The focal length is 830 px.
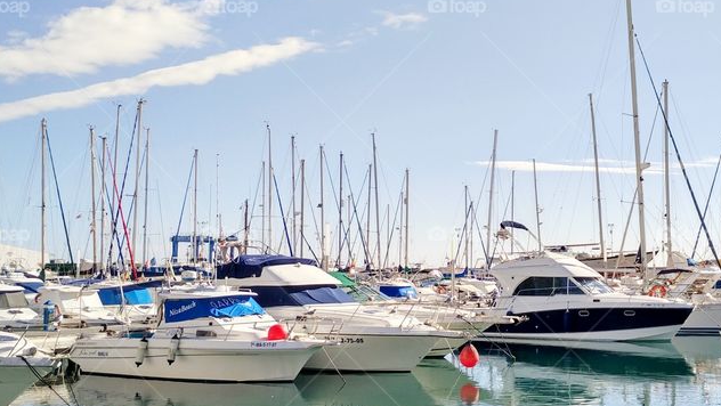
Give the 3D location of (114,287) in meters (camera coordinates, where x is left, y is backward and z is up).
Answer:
(9.06, -31.54, -3.15)

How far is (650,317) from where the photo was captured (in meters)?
27.6

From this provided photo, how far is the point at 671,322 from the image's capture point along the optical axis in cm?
2746

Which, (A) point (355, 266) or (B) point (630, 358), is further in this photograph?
(A) point (355, 266)

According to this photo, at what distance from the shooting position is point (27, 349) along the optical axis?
16.4 metres

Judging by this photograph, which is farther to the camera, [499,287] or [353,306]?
[499,287]

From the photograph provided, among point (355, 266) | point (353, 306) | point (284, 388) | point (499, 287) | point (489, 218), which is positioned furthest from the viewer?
point (355, 266)

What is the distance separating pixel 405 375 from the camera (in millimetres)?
23033

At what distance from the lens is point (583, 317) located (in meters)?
28.4

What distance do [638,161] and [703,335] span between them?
7.80 m

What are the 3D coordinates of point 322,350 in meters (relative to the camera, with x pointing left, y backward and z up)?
(1.05, -23.18, -4.12)

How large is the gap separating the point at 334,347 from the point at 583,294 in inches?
405

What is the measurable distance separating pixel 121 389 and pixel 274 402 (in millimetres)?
4434

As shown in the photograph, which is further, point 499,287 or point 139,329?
point 499,287

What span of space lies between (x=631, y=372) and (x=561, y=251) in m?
10.3

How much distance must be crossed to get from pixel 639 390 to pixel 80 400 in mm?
13593

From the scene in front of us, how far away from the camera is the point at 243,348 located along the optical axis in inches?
805

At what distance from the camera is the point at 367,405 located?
18.9 m

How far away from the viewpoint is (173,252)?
154 feet

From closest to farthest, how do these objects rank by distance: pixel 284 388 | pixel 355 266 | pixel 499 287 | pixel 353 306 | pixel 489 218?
pixel 284 388 < pixel 353 306 < pixel 499 287 < pixel 489 218 < pixel 355 266

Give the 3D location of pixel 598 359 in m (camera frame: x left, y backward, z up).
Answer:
(-7.74, -26.35, -5.12)

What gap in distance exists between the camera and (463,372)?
964 inches

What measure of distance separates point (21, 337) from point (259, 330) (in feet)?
19.7
